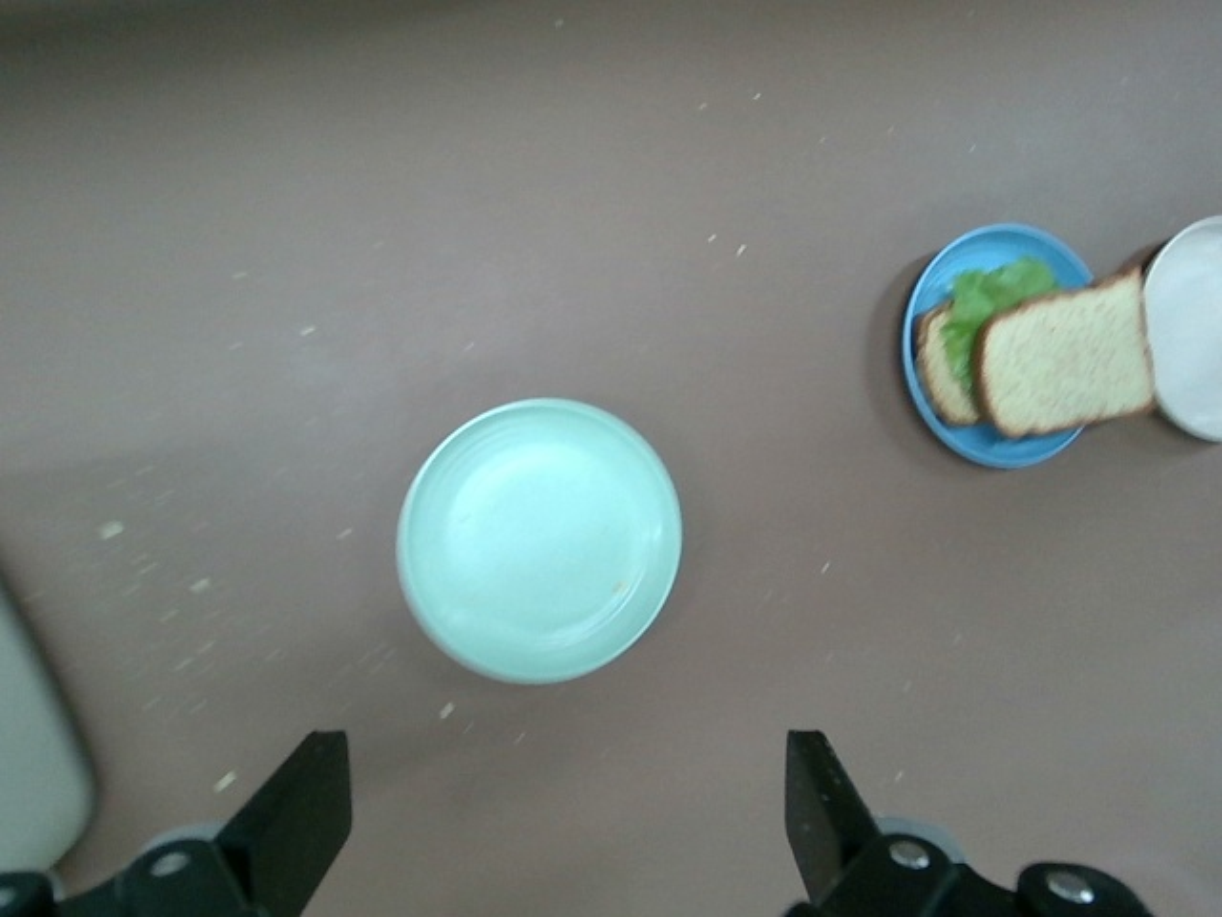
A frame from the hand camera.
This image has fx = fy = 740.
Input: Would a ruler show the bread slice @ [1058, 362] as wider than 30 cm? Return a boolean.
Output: false
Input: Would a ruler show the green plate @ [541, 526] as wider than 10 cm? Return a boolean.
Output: true
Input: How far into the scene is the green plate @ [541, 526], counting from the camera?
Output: 53.8 cm or so.
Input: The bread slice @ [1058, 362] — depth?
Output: Maybe 57.8 cm.
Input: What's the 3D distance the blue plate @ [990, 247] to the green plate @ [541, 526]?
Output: Around 43.6 cm, point to point.
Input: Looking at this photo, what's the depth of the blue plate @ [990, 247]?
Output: About 61.2 cm from the camera.
